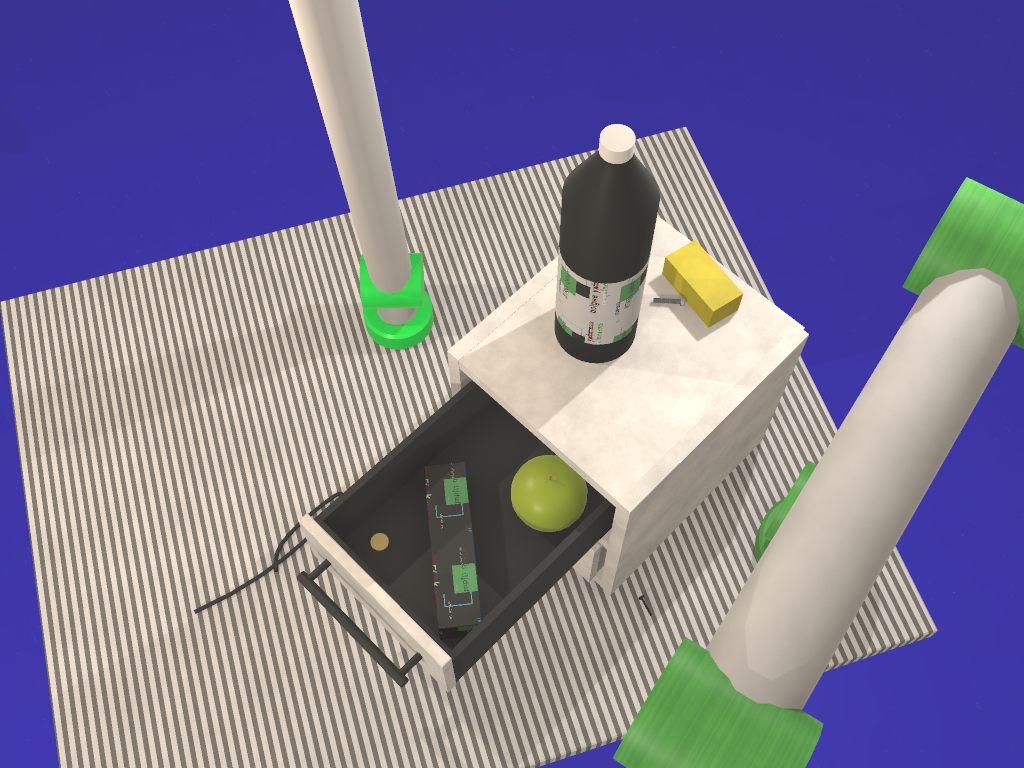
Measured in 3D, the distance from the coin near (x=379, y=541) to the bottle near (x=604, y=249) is 0.43 m.
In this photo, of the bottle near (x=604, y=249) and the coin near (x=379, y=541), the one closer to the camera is the bottle.
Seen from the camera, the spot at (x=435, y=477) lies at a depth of 1.25 m.
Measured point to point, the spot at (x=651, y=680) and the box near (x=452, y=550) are 0.30 m apart.
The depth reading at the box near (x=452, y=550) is 1.21 m.
